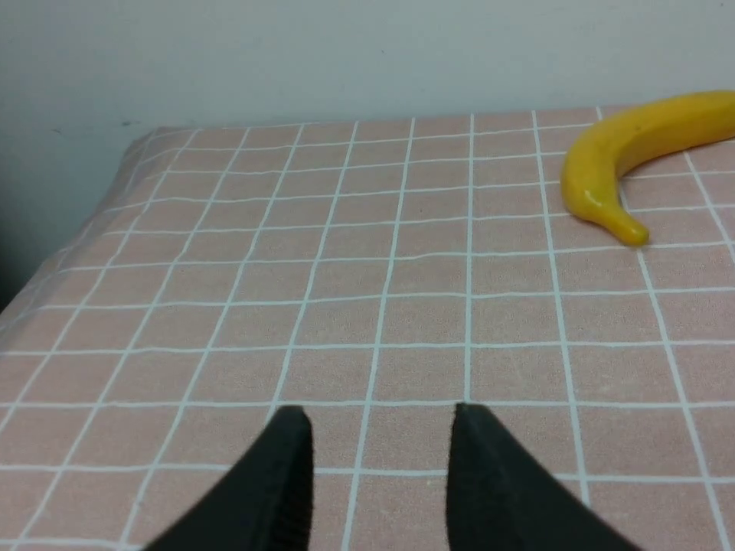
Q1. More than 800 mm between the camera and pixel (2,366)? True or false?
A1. False

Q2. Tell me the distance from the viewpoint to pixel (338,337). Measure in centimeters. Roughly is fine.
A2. Around 37 cm

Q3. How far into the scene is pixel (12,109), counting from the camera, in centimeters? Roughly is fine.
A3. Around 64 cm

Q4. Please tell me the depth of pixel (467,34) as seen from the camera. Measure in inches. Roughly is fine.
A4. Around 21 in

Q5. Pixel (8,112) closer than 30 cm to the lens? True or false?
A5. False

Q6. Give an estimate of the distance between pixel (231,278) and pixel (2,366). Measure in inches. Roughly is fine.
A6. Around 5 in

